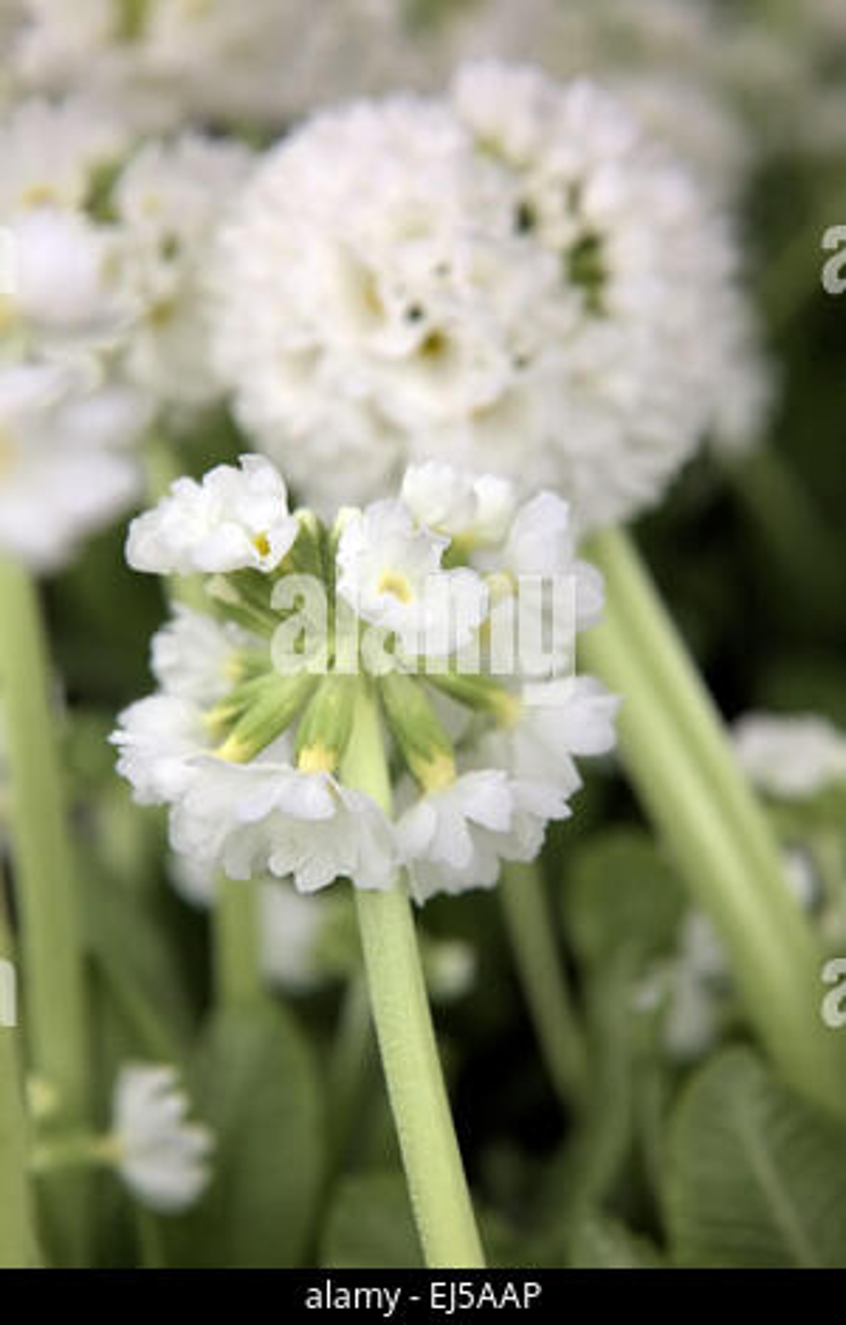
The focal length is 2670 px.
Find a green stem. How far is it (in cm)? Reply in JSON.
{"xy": [410, 1036], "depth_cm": 25.5}
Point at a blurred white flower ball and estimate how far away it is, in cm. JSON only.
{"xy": [483, 300], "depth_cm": 32.8}
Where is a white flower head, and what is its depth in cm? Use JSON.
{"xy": [311, 711], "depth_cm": 25.7}
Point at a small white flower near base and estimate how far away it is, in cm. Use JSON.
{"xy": [215, 522], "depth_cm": 25.6}
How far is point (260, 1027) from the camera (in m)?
0.363
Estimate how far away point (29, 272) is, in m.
0.279
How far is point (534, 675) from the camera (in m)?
0.268
